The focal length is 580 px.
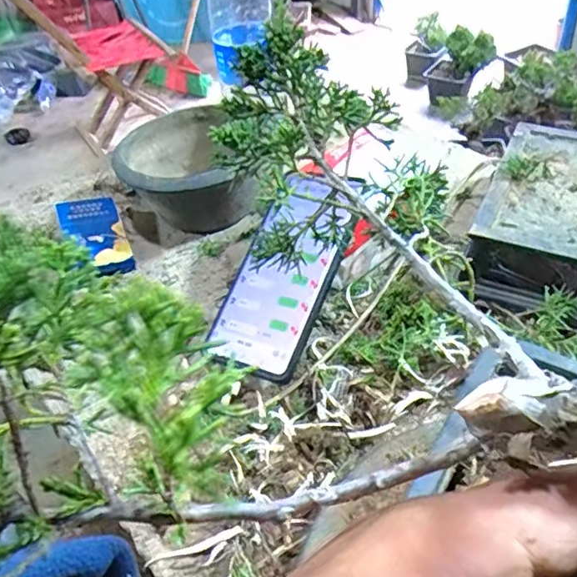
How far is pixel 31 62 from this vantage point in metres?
1.985

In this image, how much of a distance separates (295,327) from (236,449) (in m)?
0.092

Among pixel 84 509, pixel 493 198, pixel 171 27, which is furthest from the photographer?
pixel 171 27

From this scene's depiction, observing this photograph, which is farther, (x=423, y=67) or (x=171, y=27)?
(x=171, y=27)

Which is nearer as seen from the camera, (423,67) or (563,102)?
(563,102)

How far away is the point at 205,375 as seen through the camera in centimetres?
42.0

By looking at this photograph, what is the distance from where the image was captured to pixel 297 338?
40.2 centimetres

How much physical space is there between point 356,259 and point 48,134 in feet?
6.182

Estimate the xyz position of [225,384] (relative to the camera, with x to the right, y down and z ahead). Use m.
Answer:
(-0.044, 0.068, 0.405)

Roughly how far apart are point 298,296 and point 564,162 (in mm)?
268

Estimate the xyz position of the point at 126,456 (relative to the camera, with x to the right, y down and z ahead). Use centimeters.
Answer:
(-10.9, 11.3, 38.9)

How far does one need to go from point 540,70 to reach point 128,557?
5.328 ft

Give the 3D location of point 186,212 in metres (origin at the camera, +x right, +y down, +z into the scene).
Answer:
(-0.093, -0.069, 0.521)

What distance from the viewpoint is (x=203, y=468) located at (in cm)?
37.5

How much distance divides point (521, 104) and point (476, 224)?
4.319 feet

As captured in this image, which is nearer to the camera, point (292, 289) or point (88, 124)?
point (292, 289)

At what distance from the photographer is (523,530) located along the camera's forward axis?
131 millimetres

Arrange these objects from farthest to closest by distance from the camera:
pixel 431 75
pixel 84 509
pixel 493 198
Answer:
pixel 431 75 > pixel 493 198 > pixel 84 509

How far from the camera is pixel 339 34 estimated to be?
215.5cm

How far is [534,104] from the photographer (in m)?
1.559

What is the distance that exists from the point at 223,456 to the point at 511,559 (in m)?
0.265

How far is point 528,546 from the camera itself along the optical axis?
0.130 metres

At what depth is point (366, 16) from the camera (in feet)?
7.619
